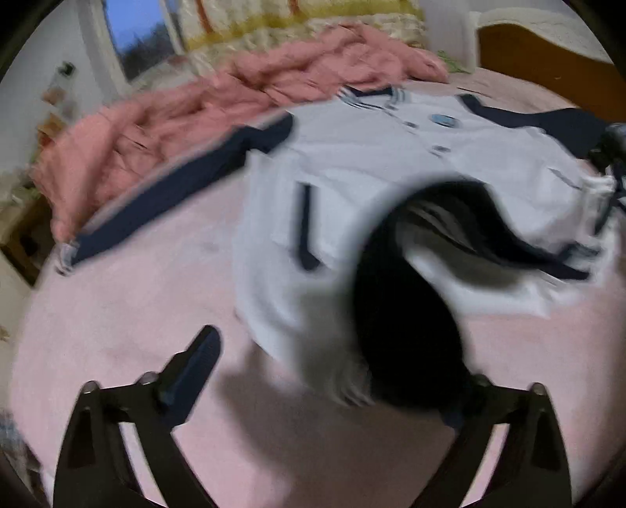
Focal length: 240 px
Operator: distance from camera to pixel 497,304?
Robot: ~12.6cm
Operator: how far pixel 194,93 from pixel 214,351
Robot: ~75.5cm
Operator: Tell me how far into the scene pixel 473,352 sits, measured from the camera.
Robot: ~11.3cm
